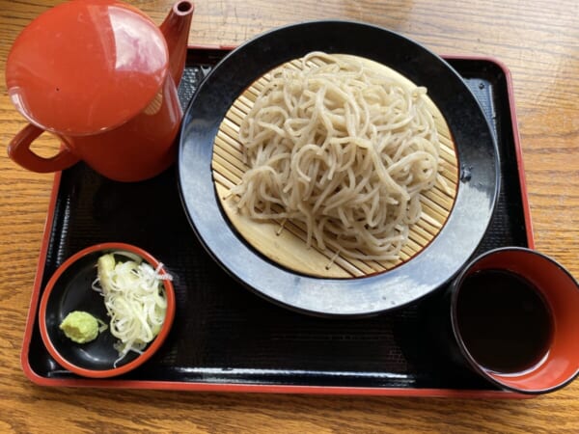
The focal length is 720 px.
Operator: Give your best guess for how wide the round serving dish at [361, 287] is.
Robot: about 24.1 cm
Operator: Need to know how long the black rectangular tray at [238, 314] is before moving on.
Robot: about 37.1 cm
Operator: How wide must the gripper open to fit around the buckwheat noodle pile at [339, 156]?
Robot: about 14.9 cm
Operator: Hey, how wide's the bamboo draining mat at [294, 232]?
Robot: about 17.4 cm
